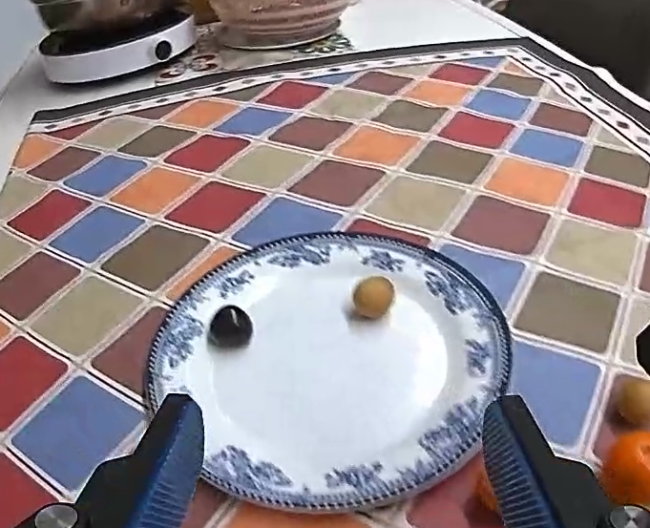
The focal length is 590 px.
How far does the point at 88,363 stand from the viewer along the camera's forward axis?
36.2 cm

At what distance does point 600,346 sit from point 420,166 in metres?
0.25

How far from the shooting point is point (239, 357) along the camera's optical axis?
0.35 m

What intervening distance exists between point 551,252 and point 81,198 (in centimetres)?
42.1

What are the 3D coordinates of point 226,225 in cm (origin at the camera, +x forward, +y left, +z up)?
(47.0, 8.0, 3.1)

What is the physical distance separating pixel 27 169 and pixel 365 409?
0.48m

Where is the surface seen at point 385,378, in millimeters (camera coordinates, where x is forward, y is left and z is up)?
(334, -35, -66)

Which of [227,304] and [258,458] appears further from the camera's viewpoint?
[227,304]

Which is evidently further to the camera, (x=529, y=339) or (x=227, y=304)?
(x=227, y=304)

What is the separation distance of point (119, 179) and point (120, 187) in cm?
1.5

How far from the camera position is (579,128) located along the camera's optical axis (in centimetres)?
57.2

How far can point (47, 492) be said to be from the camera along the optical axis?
0.29 m

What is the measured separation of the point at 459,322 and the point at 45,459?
264 millimetres

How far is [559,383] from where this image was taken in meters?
0.32

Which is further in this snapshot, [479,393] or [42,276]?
[42,276]

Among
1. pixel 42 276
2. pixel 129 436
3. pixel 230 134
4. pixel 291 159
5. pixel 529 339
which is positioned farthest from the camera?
pixel 230 134

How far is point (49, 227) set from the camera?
0.49 m

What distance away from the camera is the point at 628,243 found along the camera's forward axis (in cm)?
41.8

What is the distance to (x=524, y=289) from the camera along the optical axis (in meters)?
0.39

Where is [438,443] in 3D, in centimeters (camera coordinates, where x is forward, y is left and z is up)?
(28.7, -5.8, -9.2)

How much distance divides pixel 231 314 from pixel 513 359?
0.17 m

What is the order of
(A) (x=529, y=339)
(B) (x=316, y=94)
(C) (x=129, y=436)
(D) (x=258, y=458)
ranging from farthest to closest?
(B) (x=316, y=94) > (A) (x=529, y=339) > (C) (x=129, y=436) > (D) (x=258, y=458)

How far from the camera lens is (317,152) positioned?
557 mm
